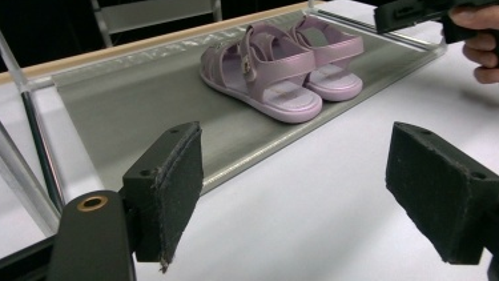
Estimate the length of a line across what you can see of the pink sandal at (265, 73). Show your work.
Physical size: about 8.3 cm
Endpoints: (250, 105), (285, 33)
Size in pixels = sqrt((285 - 250)^2 + (105 - 33)^2) = 80 px
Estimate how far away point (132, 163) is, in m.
0.234
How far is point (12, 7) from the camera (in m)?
1.189
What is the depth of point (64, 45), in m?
1.352
